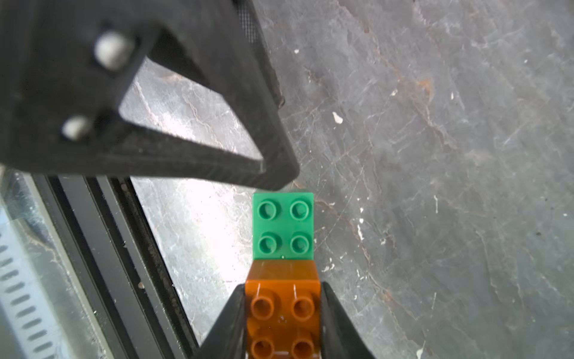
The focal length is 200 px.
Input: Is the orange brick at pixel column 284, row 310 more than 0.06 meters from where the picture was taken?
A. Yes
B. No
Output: A
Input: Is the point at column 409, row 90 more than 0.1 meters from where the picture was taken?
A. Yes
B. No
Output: A
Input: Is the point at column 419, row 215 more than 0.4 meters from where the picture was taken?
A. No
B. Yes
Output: A
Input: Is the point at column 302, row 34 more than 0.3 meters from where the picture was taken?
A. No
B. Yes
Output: A
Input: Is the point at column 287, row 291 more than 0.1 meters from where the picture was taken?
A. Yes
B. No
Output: B
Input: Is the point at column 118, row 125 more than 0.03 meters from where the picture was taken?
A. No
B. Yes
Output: B
